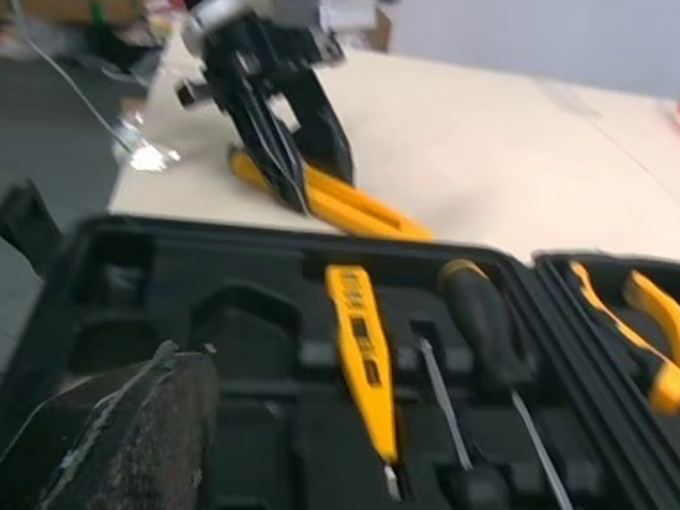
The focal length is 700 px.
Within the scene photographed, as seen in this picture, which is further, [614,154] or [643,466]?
[614,154]

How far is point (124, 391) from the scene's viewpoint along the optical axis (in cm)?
7.6

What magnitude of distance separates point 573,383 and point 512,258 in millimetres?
87

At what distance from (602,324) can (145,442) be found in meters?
0.247

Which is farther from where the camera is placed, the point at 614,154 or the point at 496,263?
the point at 614,154

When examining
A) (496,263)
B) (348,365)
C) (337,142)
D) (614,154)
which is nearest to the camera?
(348,365)

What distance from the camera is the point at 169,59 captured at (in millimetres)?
582

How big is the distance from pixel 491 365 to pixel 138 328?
0.126 m

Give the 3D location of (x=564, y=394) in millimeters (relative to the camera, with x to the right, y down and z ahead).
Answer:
(81, 50, 245)

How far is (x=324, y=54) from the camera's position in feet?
1.295

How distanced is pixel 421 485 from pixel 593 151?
45.7 centimetres

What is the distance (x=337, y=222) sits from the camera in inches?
15.11

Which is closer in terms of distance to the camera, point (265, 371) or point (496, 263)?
point (265, 371)

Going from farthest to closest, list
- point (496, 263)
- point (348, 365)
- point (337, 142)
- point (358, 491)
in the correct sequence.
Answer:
1. point (337, 142)
2. point (496, 263)
3. point (348, 365)
4. point (358, 491)

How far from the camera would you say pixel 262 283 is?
287 mm

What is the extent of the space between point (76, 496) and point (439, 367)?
0.211m

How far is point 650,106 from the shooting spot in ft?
2.502

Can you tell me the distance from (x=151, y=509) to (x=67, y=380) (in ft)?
0.523

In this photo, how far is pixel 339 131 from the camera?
1.374ft

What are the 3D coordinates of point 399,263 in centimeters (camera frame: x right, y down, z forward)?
(2.7, 0.4, 31.6)

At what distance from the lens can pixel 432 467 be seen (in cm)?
21.0

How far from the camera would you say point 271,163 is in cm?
38.7

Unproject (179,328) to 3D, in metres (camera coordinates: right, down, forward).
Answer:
(-0.056, 0.026, 0.252)
